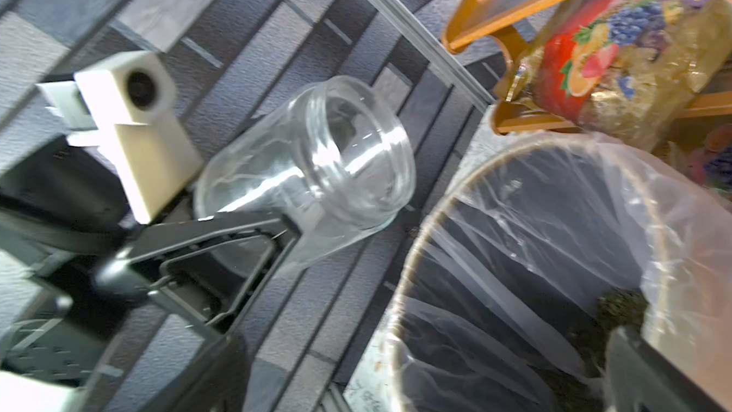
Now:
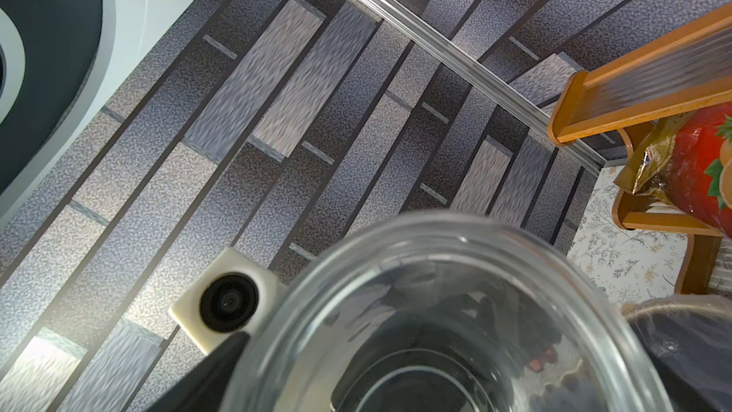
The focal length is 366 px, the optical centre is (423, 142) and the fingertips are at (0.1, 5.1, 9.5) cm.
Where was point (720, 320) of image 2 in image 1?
[550, 149]
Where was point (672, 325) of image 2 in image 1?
[520, 166]
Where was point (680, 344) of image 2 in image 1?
[523, 182]
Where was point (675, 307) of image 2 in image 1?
[523, 148]
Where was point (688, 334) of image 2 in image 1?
[529, 173]
